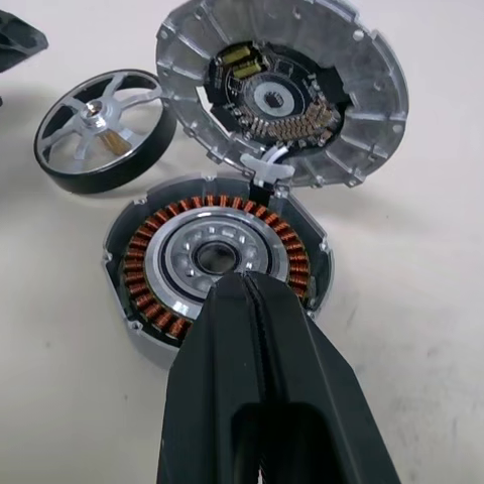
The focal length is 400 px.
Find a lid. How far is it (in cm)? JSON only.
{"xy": [283, 86], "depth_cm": 14.0}
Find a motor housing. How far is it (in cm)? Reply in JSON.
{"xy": [217, 258], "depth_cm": 17.4}
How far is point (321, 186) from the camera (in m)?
0.167
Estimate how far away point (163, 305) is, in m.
0.156
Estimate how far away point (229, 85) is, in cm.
14.9
